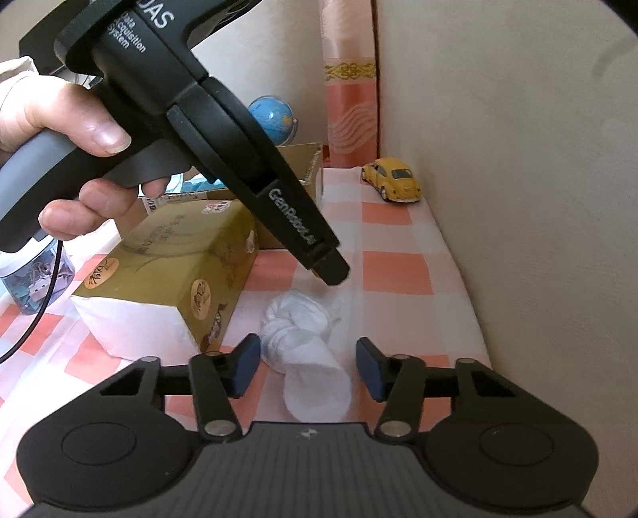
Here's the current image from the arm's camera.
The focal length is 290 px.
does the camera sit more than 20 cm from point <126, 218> Yes
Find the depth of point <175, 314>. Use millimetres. 140 mm
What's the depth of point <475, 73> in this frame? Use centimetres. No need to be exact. 17 cm
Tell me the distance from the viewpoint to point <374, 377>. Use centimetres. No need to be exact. 10 cm
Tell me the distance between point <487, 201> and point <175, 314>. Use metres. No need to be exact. 0.22 m
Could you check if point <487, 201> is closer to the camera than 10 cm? No
